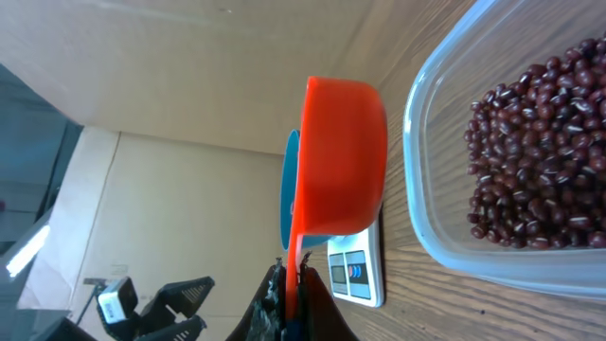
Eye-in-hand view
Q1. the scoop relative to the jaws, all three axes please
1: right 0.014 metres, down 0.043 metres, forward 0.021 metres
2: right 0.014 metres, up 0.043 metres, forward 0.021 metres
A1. 2

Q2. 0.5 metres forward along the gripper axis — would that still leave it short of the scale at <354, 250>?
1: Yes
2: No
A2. 2

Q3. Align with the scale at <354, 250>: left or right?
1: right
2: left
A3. 1

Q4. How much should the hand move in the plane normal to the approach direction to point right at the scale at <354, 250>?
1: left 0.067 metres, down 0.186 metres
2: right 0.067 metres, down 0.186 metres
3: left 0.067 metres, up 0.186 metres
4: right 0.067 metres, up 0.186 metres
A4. 2

